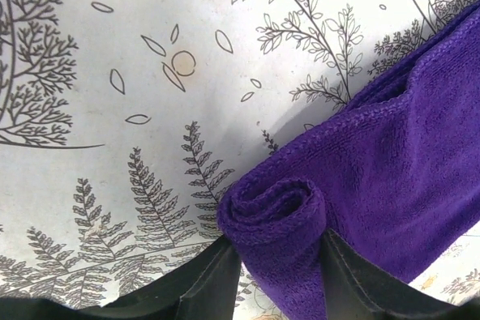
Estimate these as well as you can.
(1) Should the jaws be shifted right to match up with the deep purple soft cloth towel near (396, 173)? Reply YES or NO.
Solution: YES
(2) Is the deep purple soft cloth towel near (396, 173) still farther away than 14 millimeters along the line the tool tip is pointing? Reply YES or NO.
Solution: YES
